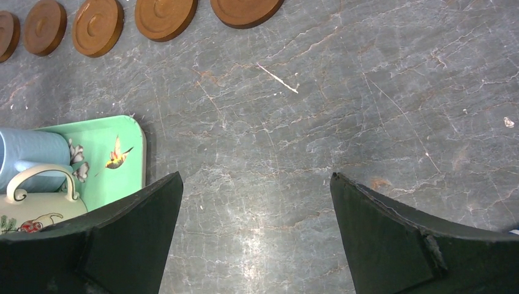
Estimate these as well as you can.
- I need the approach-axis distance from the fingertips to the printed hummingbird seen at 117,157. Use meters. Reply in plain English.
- To be level with the printed hummingbird seen at 117,157, the gripper must still advance 0.157m.
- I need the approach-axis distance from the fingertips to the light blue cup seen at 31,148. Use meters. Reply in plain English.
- To be level with the light blue cup seen at 31,148, the gripper must still advance 0.157m.
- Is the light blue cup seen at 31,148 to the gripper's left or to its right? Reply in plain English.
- From the hand's current position, the light blue cup seen at 31,148 is to the left.
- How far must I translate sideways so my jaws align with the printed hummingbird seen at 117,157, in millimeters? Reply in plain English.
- The off-center distance of the printed hummingbird seen at 117,157 from the gripper centerline is 209mm to the left.
